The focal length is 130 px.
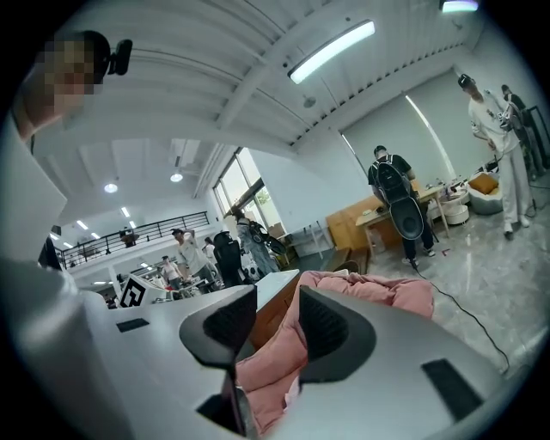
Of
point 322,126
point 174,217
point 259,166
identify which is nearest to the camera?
point 322,126

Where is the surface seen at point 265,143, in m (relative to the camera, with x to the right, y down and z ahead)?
(-0.256, -1.458, 2.171)

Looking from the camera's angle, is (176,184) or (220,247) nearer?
(220,247)

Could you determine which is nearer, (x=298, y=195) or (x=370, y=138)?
(x=370, y=138)

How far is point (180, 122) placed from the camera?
1.121 m

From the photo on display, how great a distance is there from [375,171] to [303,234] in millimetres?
2076

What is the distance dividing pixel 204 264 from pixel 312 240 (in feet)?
7.649

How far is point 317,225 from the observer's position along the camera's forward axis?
2.746 metres

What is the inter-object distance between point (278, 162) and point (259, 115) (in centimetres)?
162.1

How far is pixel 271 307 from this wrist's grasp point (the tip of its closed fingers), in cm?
90.7

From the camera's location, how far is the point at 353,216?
244.6 centimetres

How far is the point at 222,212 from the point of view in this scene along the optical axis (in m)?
5.449

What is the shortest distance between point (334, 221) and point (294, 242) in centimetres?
115.4

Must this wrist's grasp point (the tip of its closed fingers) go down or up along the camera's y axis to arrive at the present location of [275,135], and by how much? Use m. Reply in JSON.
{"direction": "up", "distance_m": 1.860}

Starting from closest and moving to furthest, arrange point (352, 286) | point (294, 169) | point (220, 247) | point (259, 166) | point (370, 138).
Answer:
point (352, 286) < point (220, 247) < point (370, 138) < point (294, 169) < point (259, 166)

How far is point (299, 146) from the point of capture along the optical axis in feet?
9.350

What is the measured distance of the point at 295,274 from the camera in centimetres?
111.0

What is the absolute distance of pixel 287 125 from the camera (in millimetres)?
2198

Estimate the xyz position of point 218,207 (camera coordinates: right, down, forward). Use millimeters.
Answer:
(-2680, -681, 5439)

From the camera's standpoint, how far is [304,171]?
2.956m

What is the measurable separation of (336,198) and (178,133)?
9.593ft

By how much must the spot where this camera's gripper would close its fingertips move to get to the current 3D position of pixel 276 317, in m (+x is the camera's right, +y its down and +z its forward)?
(-0.013, 0.632, 0.710)

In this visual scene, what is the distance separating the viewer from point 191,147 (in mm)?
3383

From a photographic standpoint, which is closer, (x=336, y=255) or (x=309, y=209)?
(x=336, y=255)

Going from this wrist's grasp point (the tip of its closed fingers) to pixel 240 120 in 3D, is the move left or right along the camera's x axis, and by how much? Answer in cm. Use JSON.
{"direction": "left", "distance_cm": 60.8}

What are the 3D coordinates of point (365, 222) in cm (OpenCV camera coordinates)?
(134.2, -1.1, 179.5)

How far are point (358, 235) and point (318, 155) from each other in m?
1.954
